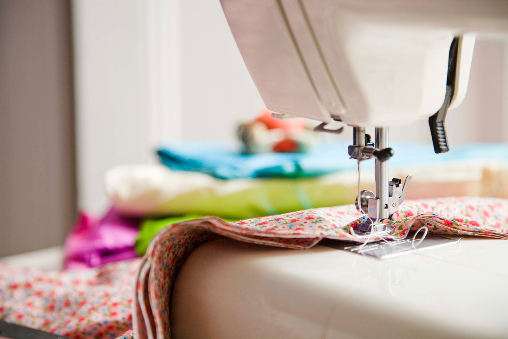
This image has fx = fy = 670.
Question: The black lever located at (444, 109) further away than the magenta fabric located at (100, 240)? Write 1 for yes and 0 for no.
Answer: 0

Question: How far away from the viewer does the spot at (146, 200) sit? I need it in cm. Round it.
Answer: 74 centimeters

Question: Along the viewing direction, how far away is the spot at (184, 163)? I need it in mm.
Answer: 831 millimeters

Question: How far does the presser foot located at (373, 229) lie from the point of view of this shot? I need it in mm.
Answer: 435 millimeters

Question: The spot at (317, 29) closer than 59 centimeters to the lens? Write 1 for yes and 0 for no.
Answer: 1

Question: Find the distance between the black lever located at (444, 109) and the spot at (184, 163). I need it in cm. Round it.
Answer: 44 centimeters

